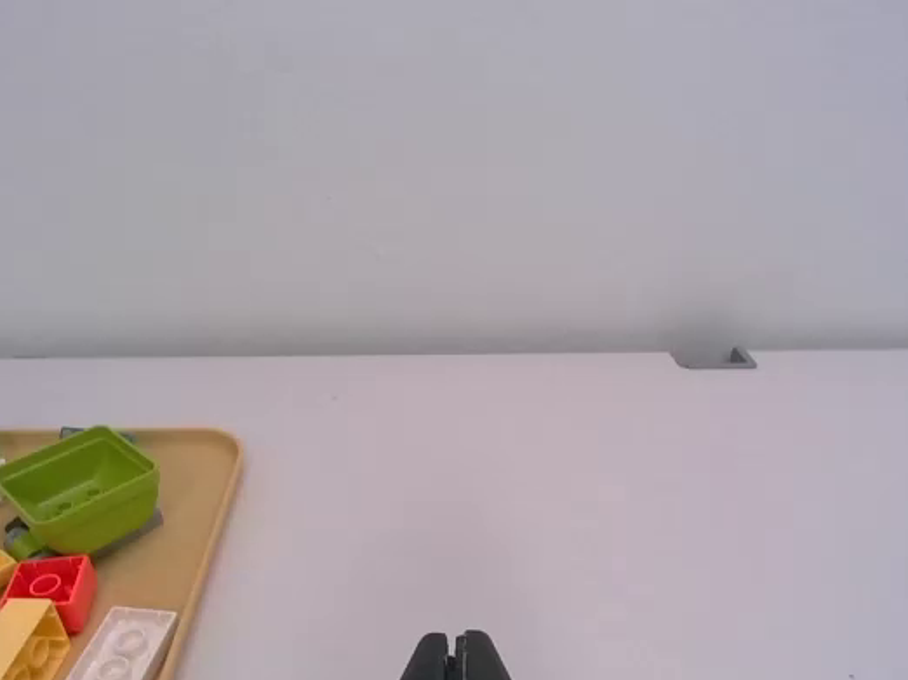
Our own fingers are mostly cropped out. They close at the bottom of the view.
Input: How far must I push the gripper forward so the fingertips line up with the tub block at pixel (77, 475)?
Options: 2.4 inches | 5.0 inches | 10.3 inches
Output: 10.3 inches
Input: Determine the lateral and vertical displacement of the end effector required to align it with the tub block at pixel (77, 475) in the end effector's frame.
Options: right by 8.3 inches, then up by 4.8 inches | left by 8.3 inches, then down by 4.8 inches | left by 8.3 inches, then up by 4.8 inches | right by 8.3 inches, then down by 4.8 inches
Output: left by 8.3 inches, then down by 4.8 inches
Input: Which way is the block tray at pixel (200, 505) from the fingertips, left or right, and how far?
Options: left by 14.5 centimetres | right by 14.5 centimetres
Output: left by 14.5 centimetres
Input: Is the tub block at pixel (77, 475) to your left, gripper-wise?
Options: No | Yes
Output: Yes
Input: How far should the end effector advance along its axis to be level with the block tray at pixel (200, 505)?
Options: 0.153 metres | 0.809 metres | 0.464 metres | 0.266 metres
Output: 0.266 metres
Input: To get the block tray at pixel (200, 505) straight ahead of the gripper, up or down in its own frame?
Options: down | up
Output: down
